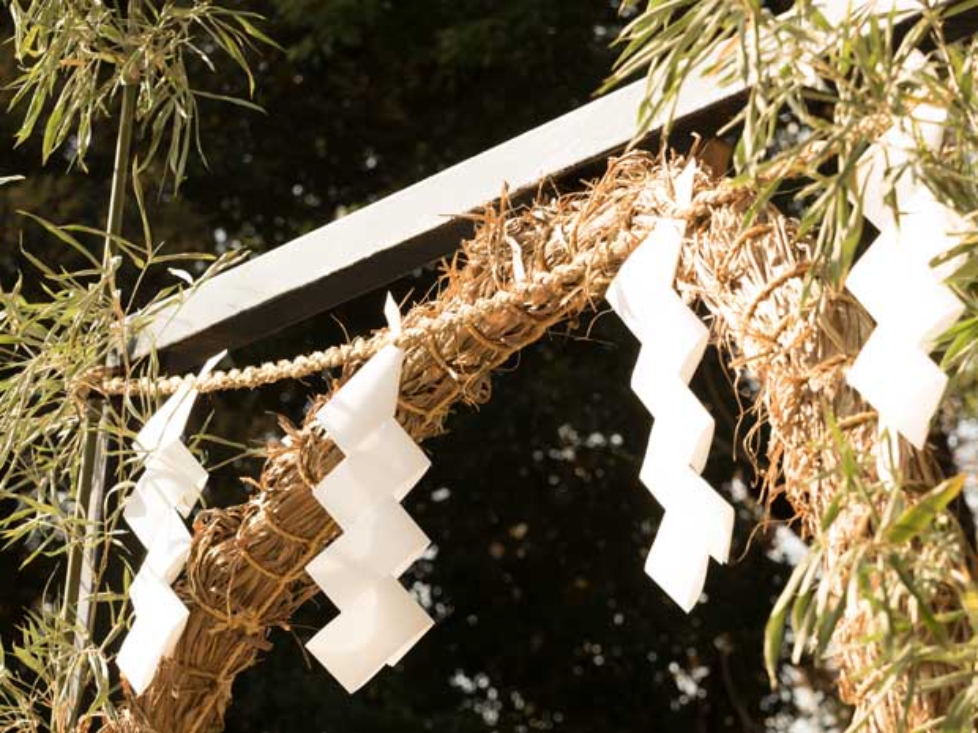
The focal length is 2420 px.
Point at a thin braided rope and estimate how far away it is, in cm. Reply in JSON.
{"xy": [407, 334], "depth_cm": 291.3}
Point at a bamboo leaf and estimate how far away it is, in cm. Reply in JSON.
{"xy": [925, 511], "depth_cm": 199.2}
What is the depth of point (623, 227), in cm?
266.7
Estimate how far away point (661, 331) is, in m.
2.51
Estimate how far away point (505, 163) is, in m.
2.90
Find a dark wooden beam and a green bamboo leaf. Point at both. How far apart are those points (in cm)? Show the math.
Dark wooden beam: at (404, 230), depth ≈ 300.3 cm
Green bamboo leaf: at (780, 621), depth ≈ 204.4 cm
Gap in the image plane ≈ 52.0 cm
Depth gap = 300.3 − 204.4 = 95.9 cm
Total distance = √(gap in the image plane² + depth gap²) = √(52.0² + 95.9²) = 109.1 cm
